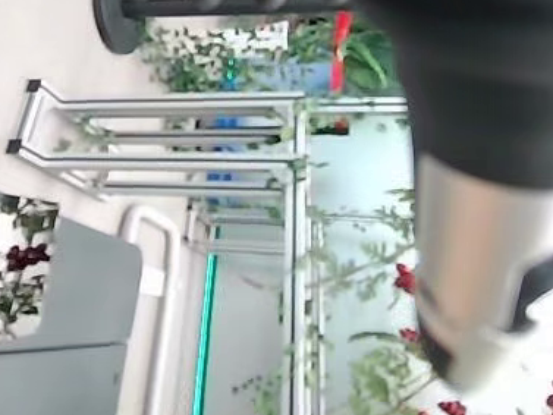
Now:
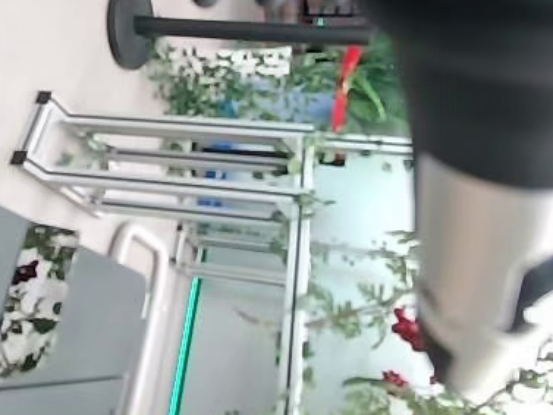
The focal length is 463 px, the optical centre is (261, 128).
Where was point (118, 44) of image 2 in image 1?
[107, 30]
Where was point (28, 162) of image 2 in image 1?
[24, 149]
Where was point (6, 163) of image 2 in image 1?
[1, 152]
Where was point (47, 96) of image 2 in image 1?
[37, 83]
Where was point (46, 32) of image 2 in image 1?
[29, 20]
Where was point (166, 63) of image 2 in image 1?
[159, 46]
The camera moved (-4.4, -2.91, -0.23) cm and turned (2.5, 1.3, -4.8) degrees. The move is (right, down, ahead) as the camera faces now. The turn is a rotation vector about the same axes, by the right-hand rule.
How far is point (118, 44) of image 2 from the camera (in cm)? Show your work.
Match in image 1: (107, 30)
Lens distortion: small
Corrected for the turn = (107, 30) rotated by (-2.5, -1.3, 4.8) degrees = (105, 37)
Parallax in x = 105 - 118 = -13 px
Pixels from centre = 105 - 261 = -156 px
Depth = (focal length * move right - pixels from centre * move ahead) / parallax = (463 * (-4.4) - (-156) * (-0.23)) / (-13) = (-2037.2 - 35.88) / (-13) = -2073.08 / (-13) = 159.5 cm
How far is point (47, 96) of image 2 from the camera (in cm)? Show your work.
Match in image 1: (37, 83)
Lens distortion: small
Corrected for the turn = (37, 83) rotated by (-2.5, -1.3, 4.8) degrees = (29, 84)
Parallax in x = 29 - 47 = -18 px
Pixels from centre = 29 - 261 = -232 px
Depth = (focal length * move right - pixels from centre * move ahead) / parallax = (463 * (-4.4) - (-232) * (-0.23)) / (-18) = (-2037.2 - 53.36) / (-18) = -2090.56 / (-18) = 116.1 cm
